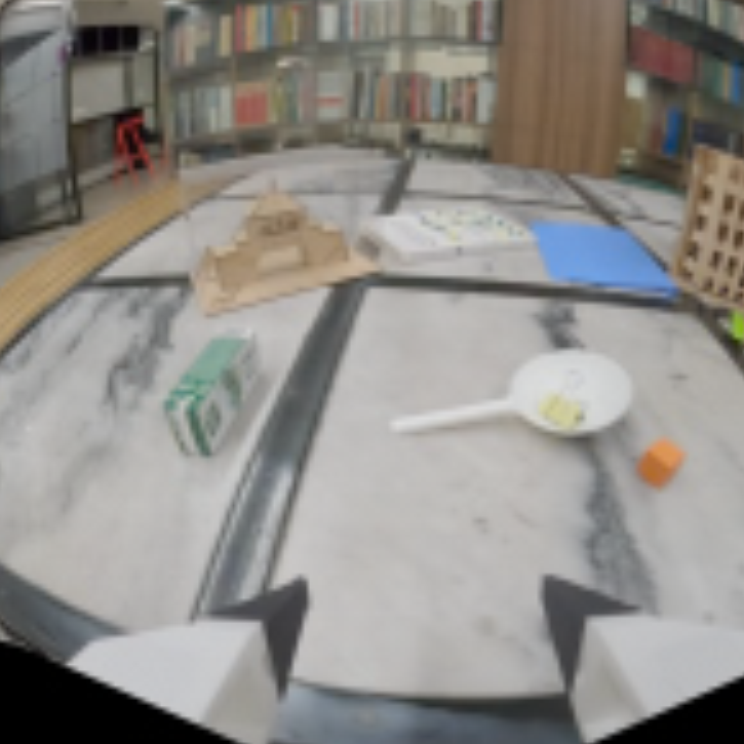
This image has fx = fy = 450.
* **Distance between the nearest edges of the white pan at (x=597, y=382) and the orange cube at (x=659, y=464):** 4.7 centimetres
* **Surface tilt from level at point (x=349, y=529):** 0°
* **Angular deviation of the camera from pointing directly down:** 54°
